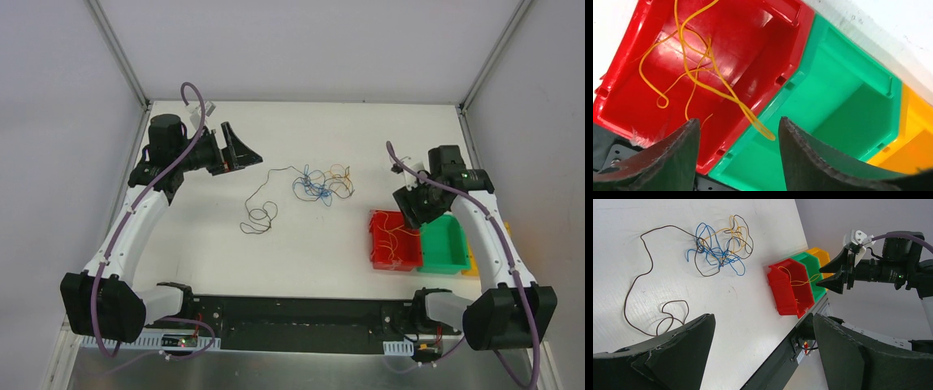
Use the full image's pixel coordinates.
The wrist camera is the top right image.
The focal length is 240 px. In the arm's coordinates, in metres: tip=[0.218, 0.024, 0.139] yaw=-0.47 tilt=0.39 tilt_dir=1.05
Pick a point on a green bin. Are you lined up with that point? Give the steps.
Green bin: pixel (839, 97)
Where the gripper would land: (737, 55)
Offset right in the picture ≈ 0.119 m
Offset up in the picture ≈ -0.053 m
Picture right, in the arm's axes = (cos(yaw), sin(yaw)) = (cos(-0.47), sin(-0.47)) = (0.892, -0.453)
Picture up, in the arm's axes = (-sin(yaw), cos(yaw)) = (0.453, 0.892)
Move = offset right × picture right + offset up × picture up = 0.119 × (0.892, -0.453) + (-0.053) × (0.453, 0.892) = (0.082, -0.101) m
Target = tip + move = (0.218, 0.024) + (0.082, -0.101) = (0.300, -0.077) m
Length of the move = √(0.082² + (-0.101)²) = 0.130 m
Lined up (within 0.02 m)? 0.130 ≥ 0.02, so no
